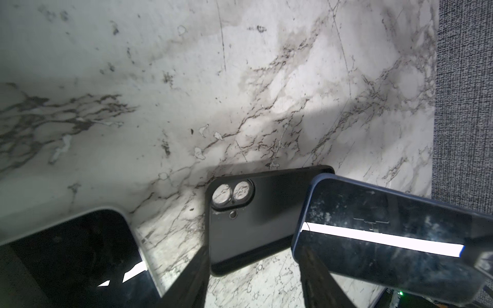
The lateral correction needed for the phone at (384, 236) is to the right.
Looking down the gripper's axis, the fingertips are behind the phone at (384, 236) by 1.1 inches.
